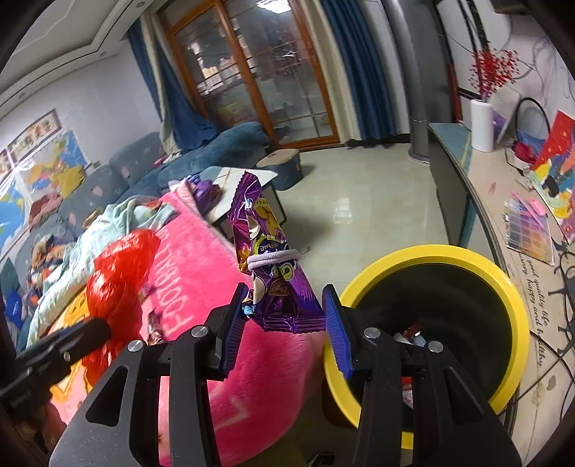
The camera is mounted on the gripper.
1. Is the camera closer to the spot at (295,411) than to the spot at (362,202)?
yes
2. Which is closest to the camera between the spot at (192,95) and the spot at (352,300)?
The spot at (192,95) and the spot at (352,300) differ in depth, and the closer of them is the spot at (352,300).
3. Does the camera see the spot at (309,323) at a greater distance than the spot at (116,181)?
no
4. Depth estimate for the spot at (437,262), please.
Relative to the camera, the spot at (437,262) sits at a depth of 265mm.
